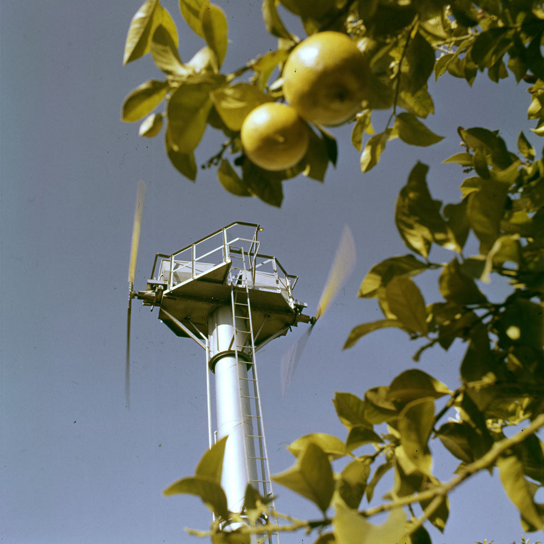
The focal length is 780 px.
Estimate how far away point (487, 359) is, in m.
0.772
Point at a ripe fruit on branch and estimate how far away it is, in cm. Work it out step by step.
Pixel: (326, 78)
Endpoints: (322, 124), (328, 30)
Span in the image = sqrt((328 - 322)**2 + (124 - 30)**2) = 94 px
True span ~ 8.8 cm
Depth = focal length * true span / span in the image = 780 * 8.8 / 94 = 73.0 cm
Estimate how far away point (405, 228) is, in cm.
78.9
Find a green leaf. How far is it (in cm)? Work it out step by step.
Pixel: (421, 215)
Endpoints: (410, 172), (427, 254)
Span in the image = sqrt((427 - 410)**2 + (254 - 172)**2) = 84 px
True span ~ 8.5 cm
Depth = focal length * true span / span in the image = 780 * 8.5 / 84 = 78.9 cm
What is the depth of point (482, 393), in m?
0.751
